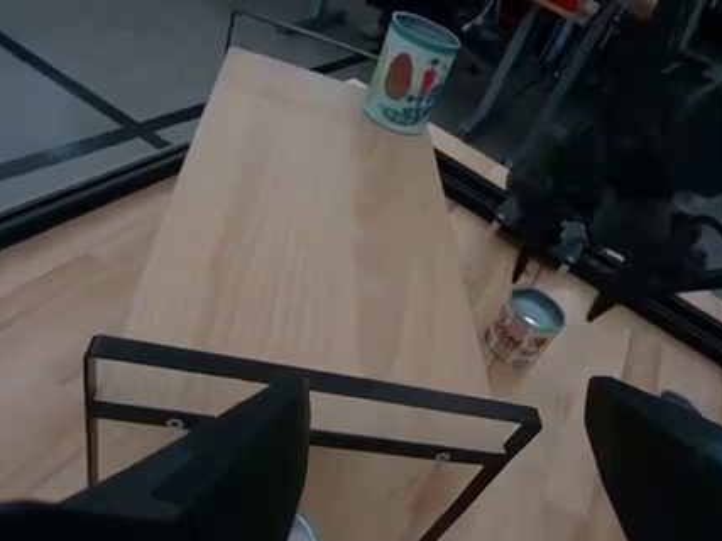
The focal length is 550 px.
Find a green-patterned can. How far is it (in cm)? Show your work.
Location: (421, 48)
Edges: (379, 62), (442, 87)
Size in the image = √((442 - 379)² + (87 - 62)²) = 68 px
Real size ≈ 6.0 cm
Distance from the camera = focal length · real size / size in the image = 550 · 6.0 / 68 = 48.5 cm
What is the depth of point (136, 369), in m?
0.245
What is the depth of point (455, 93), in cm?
329.5
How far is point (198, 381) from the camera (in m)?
0.253
